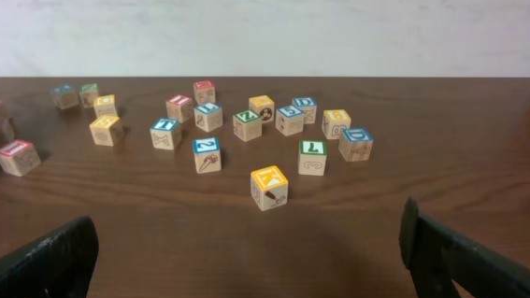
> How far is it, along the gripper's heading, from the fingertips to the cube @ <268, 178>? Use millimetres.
Approx. 193 millimetres
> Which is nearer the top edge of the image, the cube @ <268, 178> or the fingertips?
The cube @ <268, 178>
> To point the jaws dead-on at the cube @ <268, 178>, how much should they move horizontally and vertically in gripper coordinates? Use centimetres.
Right by 2.2 centimetres, down by 10.0 centimetres
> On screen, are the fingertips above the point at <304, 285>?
Yes
